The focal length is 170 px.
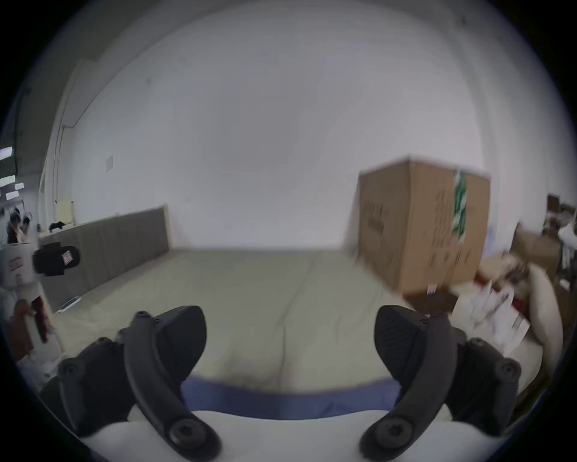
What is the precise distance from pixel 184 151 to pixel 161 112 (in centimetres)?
59.1

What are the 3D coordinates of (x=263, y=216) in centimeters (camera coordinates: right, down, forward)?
(-17.5, -10.1, 116.3)

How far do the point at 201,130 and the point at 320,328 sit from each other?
144.9 cm

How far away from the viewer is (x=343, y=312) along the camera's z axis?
50.4 centimetres

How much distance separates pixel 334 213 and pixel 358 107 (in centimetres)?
78.6

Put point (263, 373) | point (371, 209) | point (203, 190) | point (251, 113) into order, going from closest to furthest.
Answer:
point (263, 373) → point (371, 209) → point (251, 113) → point (203, 190)

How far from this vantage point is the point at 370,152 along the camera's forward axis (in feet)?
3.26

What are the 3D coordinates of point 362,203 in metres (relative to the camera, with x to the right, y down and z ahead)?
(0.471, -0.177, 1.009)

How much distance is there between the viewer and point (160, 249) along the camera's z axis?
1114 mm

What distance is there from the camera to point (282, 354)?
13.87 inches

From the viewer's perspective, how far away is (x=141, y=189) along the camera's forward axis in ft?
3.98

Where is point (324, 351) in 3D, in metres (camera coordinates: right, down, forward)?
(0.091, 0.303, 0.355)

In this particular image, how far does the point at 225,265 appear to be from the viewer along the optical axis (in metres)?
0.92

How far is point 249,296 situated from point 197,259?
1.981 ft

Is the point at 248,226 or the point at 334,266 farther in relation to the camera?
the point at 248,226

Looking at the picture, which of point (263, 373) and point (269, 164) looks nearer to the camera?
point (263, 373)

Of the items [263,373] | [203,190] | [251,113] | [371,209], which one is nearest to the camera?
[263,373]

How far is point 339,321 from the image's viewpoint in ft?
1.51

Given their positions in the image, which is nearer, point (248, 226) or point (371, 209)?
point (371, 209)

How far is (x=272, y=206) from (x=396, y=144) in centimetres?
100.0

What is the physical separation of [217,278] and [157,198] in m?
1.08

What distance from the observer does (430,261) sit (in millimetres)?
501

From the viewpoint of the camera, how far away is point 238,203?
1.16 m
